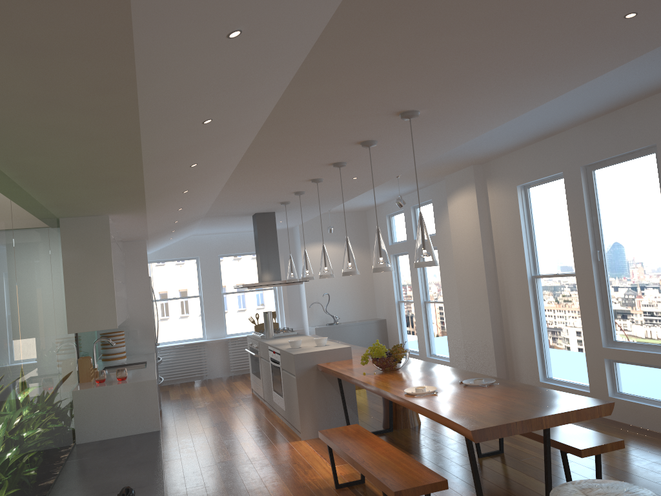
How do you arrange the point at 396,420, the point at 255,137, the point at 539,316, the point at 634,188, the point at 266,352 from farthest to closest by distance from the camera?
the point at 266,352, the point at 539,316, the point at 396,420, the point at 634,188, the point at 255,137

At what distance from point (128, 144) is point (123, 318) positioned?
11.8 feet

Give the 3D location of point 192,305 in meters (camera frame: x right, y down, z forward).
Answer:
(-2.44, 1.01, 10.15)

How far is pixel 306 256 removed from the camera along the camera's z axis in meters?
6.36

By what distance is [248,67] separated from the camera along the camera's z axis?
2366mm

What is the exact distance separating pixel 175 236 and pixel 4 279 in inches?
230

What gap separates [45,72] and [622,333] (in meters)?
4.98

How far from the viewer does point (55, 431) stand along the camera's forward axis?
3.94 meters

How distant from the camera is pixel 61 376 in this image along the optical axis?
4.38 m

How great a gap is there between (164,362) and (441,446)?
616cm

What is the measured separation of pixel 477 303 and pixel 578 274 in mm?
1663

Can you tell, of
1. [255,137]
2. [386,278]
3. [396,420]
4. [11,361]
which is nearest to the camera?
[11,361]

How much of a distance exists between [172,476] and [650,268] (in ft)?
14.3

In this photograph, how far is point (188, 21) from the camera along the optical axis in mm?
1703

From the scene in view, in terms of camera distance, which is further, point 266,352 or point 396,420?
point 266,352

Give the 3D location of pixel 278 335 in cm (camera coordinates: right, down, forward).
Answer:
(-69, 117, 765)

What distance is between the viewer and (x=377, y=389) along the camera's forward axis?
4159mm

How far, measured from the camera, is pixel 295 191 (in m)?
6.33

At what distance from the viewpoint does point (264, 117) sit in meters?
3.42

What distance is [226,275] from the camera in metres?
10.4

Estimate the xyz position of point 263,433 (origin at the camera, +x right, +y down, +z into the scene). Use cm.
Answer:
(-70, 193, 594)

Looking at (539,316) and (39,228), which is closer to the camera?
(39,228)

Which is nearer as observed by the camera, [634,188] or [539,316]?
[634,188]
